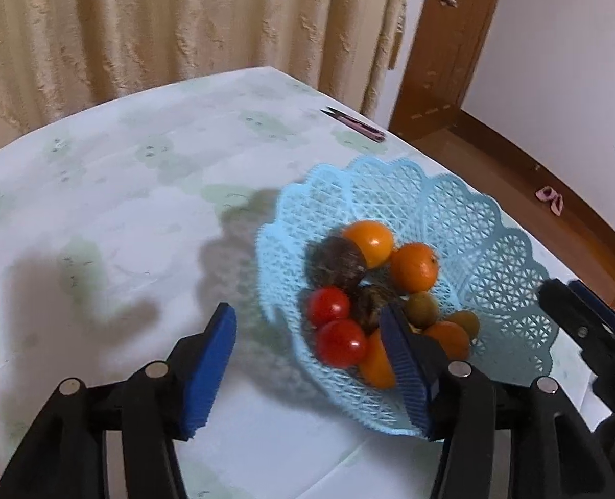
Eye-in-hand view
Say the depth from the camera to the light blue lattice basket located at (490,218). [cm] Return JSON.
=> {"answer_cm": 23.6}
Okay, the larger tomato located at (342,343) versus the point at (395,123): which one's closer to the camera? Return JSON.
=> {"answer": "larger tomato located at (342,343)"}
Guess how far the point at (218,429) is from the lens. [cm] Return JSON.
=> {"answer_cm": 15.6}
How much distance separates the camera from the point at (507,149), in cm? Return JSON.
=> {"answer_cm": 194.1}
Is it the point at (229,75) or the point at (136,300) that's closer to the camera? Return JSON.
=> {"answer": "point at (136,300)"}
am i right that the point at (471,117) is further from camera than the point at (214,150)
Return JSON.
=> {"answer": true}
